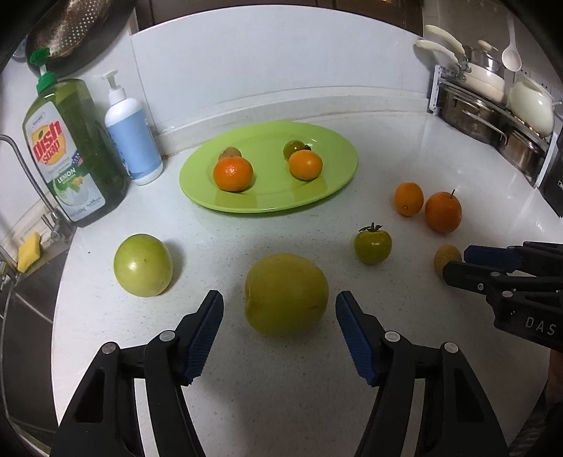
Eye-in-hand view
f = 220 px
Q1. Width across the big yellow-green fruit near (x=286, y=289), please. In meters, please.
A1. 0.045 meters

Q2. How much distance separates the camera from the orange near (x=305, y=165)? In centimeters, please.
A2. 21.0 centimeters

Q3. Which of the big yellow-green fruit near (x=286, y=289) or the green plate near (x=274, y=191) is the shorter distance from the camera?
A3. the big yellow-green fruit

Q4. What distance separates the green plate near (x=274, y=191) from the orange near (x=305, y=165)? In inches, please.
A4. 1.6 inches

